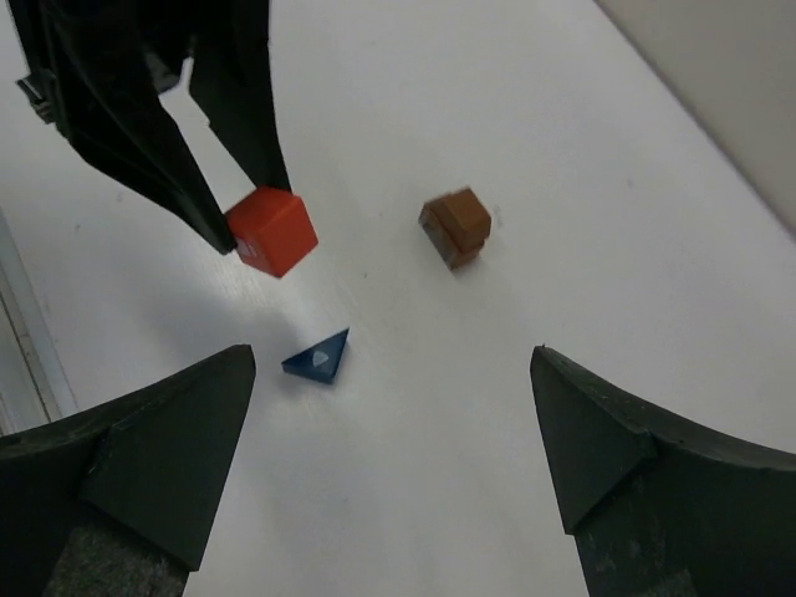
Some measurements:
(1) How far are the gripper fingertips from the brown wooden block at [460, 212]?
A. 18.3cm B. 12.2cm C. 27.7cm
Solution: C
